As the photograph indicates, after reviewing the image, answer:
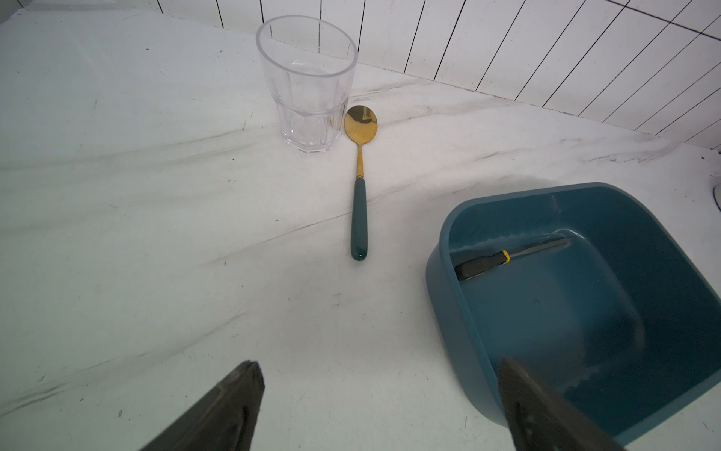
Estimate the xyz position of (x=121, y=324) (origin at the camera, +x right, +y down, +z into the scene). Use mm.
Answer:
(-171, 62, 173)

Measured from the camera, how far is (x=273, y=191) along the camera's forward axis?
243 mm

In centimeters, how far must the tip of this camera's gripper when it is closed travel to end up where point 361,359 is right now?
11.0

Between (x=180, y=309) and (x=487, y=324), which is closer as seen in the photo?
(x=180, y=309)

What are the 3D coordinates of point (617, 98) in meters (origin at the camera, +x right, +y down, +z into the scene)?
(0.419, -0.206, 0.432)

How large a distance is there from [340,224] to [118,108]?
9.61 inches

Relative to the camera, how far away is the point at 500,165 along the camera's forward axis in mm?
335

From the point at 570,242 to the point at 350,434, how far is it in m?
0.289

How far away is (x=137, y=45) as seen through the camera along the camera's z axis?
0.292 m

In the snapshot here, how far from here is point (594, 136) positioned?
1.380 feet

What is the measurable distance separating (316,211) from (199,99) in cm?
18.2

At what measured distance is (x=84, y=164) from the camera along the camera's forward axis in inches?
8.52

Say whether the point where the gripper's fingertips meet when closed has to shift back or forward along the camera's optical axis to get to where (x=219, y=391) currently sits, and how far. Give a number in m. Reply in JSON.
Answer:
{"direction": "back", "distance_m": 0.017}

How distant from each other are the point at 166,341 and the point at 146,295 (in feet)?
0.119

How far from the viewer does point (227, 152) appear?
253 mm

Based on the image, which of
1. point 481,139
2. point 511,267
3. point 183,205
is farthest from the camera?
point 481,139

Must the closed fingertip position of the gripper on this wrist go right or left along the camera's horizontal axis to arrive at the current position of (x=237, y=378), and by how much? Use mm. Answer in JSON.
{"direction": "left", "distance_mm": 45}

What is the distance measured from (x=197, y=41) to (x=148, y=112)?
12.7 cm

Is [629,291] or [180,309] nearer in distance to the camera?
[180,309]

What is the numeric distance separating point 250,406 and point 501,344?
0.207 meters

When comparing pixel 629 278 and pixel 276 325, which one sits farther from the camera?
pixel 629 278

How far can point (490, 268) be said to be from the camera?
0.240 meters

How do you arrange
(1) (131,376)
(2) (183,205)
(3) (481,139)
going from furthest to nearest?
(3) (481,139), (2) (183,205), (1) (131,376)

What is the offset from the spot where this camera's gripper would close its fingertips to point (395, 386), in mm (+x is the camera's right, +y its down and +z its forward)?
(18, 63, 96)

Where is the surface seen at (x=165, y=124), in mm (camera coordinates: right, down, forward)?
(-207, -96, 252)

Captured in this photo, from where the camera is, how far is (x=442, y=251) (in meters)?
0.178

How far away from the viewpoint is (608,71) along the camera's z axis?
0.398 metres
